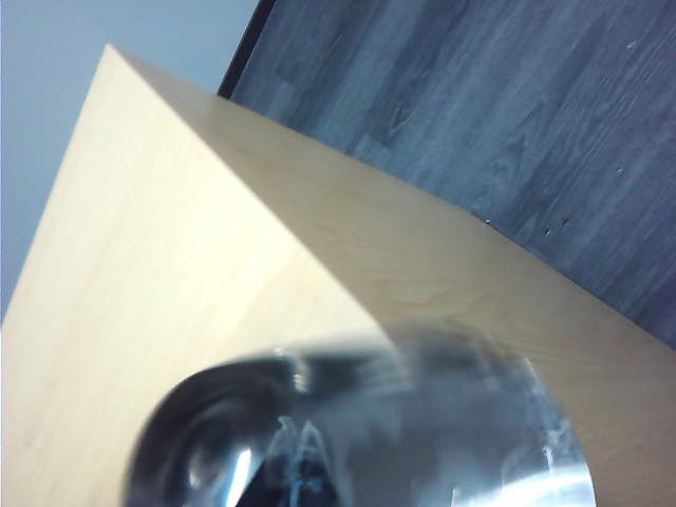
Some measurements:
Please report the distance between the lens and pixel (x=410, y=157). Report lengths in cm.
approx. 119.1 centimetres
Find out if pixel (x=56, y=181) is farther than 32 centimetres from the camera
yes
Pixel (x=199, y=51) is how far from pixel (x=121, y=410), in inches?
approx. 60.7 inches
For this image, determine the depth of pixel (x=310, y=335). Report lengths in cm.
approx. 22.1 centimetres
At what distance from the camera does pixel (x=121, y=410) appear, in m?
approx. 0.337 metres
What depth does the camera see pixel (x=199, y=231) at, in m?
approx. 0.305 metres
